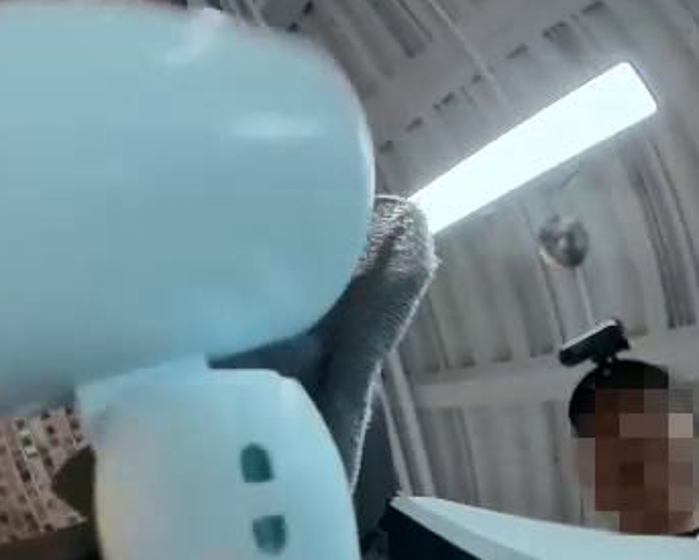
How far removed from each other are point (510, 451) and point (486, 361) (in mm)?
626

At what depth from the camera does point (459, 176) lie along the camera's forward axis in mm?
1256

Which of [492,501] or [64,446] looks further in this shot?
[492,501]

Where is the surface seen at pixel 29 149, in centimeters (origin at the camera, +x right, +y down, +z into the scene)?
(-9.9, -4.9, 6.7)

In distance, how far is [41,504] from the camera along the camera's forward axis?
69.0 centimetres

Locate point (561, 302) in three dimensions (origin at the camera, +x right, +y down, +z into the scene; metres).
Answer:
(1.139, 0.080, 1.553)

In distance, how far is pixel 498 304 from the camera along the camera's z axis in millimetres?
1780

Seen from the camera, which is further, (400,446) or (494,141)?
(400,446)

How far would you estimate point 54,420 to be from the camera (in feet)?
2.898

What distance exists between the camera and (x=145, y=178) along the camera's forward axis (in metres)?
0.076

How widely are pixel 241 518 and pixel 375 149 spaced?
2.298 m

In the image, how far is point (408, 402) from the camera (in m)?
1.801

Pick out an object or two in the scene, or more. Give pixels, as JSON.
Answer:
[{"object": "small buttons", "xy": [261, 534]}]

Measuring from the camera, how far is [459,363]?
196.6 cm

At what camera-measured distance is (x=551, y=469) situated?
1.568m

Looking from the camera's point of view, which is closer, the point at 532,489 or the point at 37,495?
the point at 37,495

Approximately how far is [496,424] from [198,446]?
2.191 m

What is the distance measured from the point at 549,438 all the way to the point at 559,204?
1.314 metres
